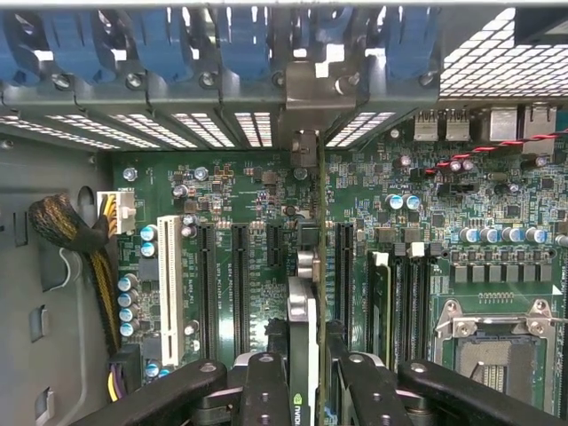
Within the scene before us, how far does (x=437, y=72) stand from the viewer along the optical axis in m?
0.098

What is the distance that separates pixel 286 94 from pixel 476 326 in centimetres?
19.3

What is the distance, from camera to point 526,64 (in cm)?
12.6

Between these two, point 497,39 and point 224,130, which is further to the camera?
point 224,130

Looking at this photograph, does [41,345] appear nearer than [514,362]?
Yes

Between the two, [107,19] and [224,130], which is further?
[224,130]

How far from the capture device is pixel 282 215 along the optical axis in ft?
0.689

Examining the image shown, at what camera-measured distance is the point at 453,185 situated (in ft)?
0.649

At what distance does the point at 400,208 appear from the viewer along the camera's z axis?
211 mm

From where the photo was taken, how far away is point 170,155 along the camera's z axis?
0.207 meters

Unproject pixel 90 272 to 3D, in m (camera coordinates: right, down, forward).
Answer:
(-0.108, 0.031, 0.193)

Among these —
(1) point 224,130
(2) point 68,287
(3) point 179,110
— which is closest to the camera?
(3) point 179,110

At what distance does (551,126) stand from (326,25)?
16.0cm

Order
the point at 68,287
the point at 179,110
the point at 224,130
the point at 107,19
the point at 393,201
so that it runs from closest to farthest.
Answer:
the point at 107,19 → the point at 179,110 → the point at 224,130 → the point at 68,287 → the point at 393,201

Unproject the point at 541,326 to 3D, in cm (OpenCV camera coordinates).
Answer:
(15.7, 6.6, 21.0)

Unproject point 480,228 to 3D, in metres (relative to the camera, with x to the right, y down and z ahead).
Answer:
(0.121, 0.007, 0.212)

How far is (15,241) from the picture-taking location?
0.456 ft

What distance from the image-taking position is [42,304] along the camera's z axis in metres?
0.154

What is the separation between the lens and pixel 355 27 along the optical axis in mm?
92

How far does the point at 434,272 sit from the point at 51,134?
0.690ft

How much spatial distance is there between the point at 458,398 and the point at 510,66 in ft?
0.380

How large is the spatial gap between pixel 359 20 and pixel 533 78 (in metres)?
0.098

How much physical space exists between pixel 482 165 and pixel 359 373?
166mm
